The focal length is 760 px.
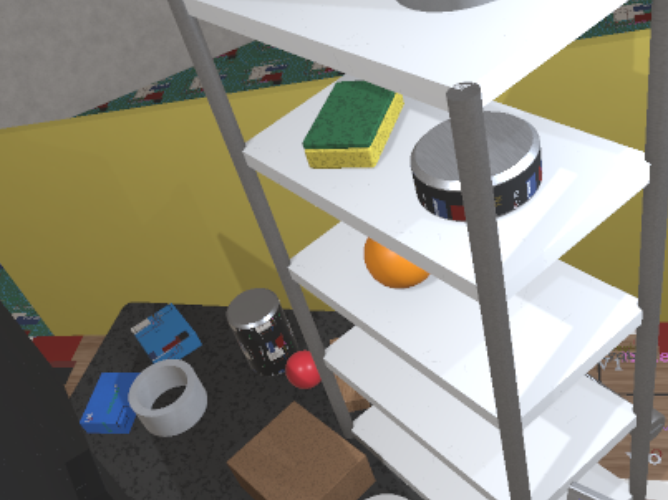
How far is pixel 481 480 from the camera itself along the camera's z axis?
697mm

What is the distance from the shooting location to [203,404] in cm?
103.7

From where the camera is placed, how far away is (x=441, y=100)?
1.311ft

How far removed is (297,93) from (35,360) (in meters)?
0.629

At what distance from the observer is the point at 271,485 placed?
859mm

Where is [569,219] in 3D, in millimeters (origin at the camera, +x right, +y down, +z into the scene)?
(149, -19, 507)

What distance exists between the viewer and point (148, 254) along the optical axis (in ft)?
5.223

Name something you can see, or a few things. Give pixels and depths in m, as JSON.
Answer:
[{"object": "can", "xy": [506, 161], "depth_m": 0.509}]

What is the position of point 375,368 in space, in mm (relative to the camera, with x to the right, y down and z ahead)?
(44, 128, 822)

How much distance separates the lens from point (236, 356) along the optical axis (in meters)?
1.103

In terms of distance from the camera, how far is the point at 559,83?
117.8cm

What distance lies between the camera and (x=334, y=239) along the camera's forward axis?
0.773m
